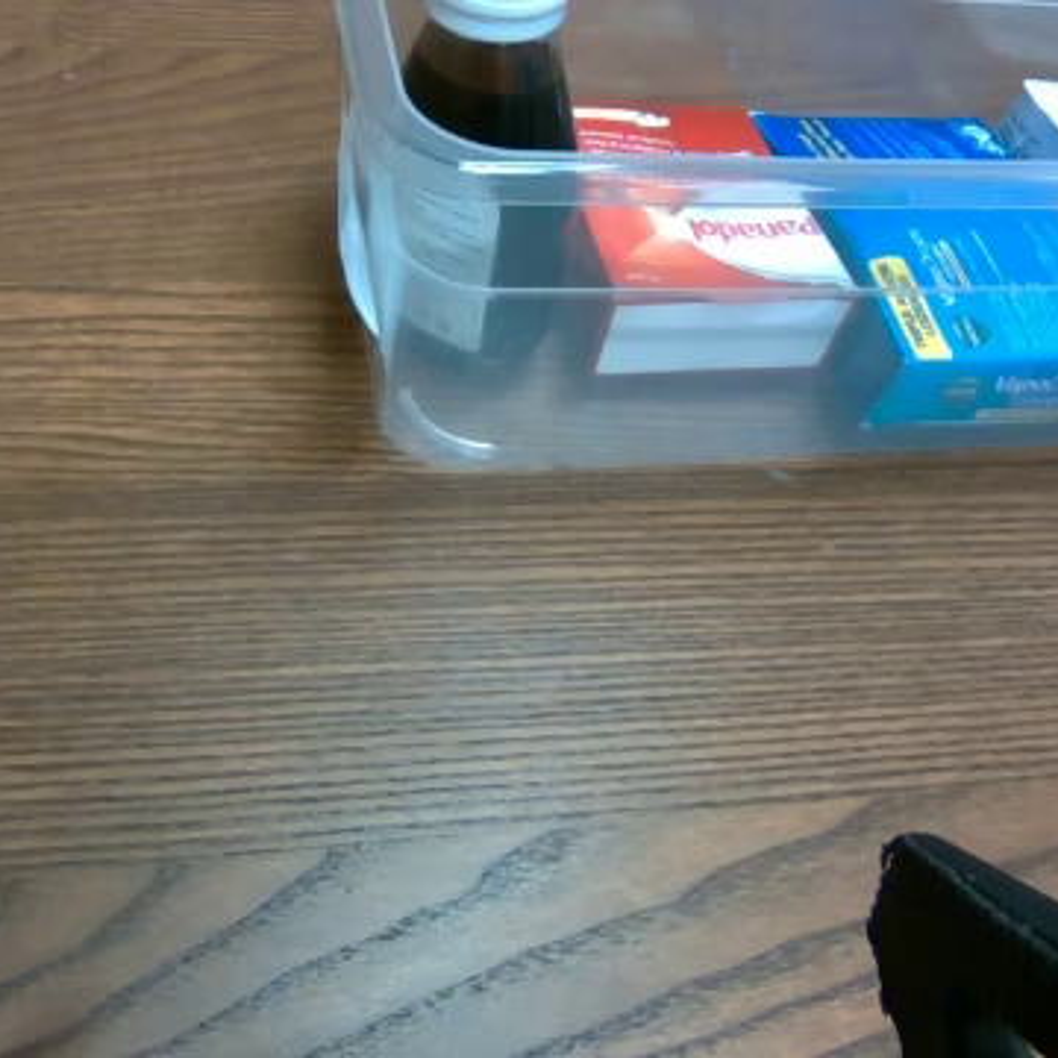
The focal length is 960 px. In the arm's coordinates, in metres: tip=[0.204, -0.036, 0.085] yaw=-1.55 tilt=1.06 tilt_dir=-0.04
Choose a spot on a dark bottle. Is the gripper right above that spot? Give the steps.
Dark bottle: at (486, 86)
Spot straight below the gripper: (345, 1008)
Offset right in the picture ≈ 0.016 m
Offset up in the picture ≈ 0.167 m
Picture right, in the arm's axes = (cos(yaw), sin(yaw)) = (cos(-1.55), sin(-1.55)) = (0.021, -1.000)
Picture up, in the arm's axes = (-sin(yaw), cos(yaw)) = (1.000, 0.021)
Move = offset right × picture right + offset up × picture up = 0.016 × (0.021, -1.000) + 0.167 × (1.000, 0.021) = (0.167, -0.012) m
Target = tip + move = (0.204, -0.036) + (0.167, -0.012) = (0.371, -0.048) m
Length of the move = √(0.167² + (-0.012)²) = 0.167 m
Lined up (within 0.02 m)? 0.167 ≥ 0.02, so no
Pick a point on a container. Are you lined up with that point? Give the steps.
Container: at (800, 57)
Spot straight below the gripper: (345, 1008)
Offset right in the picture ≈ 0.124 m
Offset up in the picture ≈ 0.261 m
Picture right, in the arm's axes = (cos(yaw), sin(yaw)) = (cos(-1.55), sin(-1.55)) = (0.021, -1.000)
Picture up, in the arm's axes = (-sin(yaw), cos(yaw)) = (1.000, 0.021)
Move = offset right × picture right + offset up × picture up = 0.124 × (0.021, -1.000) + 0.261 × (1.000, 0.021) = (0.264, -0.119) m
Target = tip + move = (0.204, -0.036) + (0.264, -0.119) = (0.468, -0.155) m
Length of the move = √(0.264² + (-0.119)²) = 0.290 m
Lined up (within 0.02 m)? 0.290 ≥ 0.02, so no
